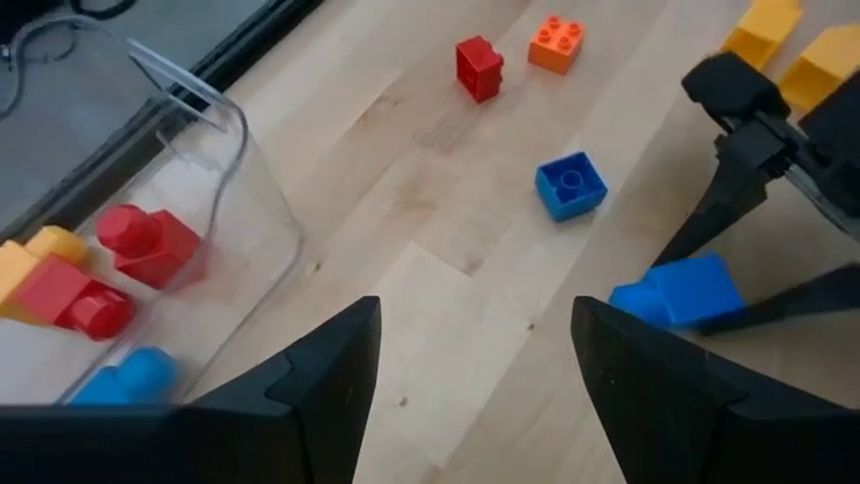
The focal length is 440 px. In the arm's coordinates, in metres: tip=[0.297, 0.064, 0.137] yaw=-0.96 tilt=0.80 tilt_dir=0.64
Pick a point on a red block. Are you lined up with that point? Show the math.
Red block: pixel (479, 61)
Going straight down, the gripper lands at: (462, 396)
Error right in the image ≈ 0.018 m
Error up in the image ≈ 0.213 m
Image right, in the arm's axes = (cos(yaw), sin(yaw)) = (cos(-0.96), sin(-0.96)) = (0.574, -0.819)
Image up, in the arm's axes = (-sin(yaw), cos(yaw)) = (0.819, 0.574)
Move = error right × image right + error up × image up = 0.018 × (0.574, -0.819) + 0.213 × (0.819, 0.574) = (0.185, 0.108) m
Target = tip + move = (0.297, 0.064) + (0.185, 0.108) = (0.482, 0.172) m
Distance to move = √(0.185² + 0.108²) = 0.214 m
Lined up (within 0.02 m)? 0.214 ≥ 0.02, so no
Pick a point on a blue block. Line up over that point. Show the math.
Blue block: pixel (571, 187)
Going straight down, the gripper lands at: (462, 396)
Error right in the image ≈ 0.069 m
Error up in the image ≈ 0.116 m
Image right, in the arm's axes = (cos(yaw), sin(yaw)) = (cos(-0.96), sin(-0.96)) = (0.574, -0.819)
Image up, in the arm's axes = (-sin(yaw), cos(yaw)) = (0.819, 0.574)
Move = error right × image right + error up × image up = 0.069 × (0.574, -0.819) + 0.116 × (0.819, 0.574) = (0.135, 0.010) m
Target = tip + move = (0.297, 0.064) + (0.135, 0.010) = (0.432, 0.074) m
Distance to move = √(0.135² + 0.010²) = 0.135 m
Lined up before the move (within 0.02 m)? 0.135 ≥ 0.02, so no
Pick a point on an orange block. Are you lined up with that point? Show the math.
Orange block: pixel (556, 41)
Going straight down, the gripper lands at: (462, 396)
Error right in the image ≈ 0.077 m
Error up in the image ≈ 0.242 m
Image right, in the arm's axes = (cos(yaw), sin(yaw)) = (cos(-0.96), sin(-0.96)) = (0.574, -0.819)
Image up, in the arm's axes = (-sin(yaw), cos(yaw)) = (0.819, 0.574)
Move = error right × image right + error up × image up = 0.077 × (0.574, -0.819) + 0.242 × (0.819, 0.574) = (0.242, 0.076) m
Target = tip + move = (0.297, 0.064) + (0.242, 0.076) = (0.539, 0.140) m
Distance to move = √(0.242² + 0.076²) = 0.254 m
Lined up (within 0.02 m)? 0.254 ≥ 0.02, so no
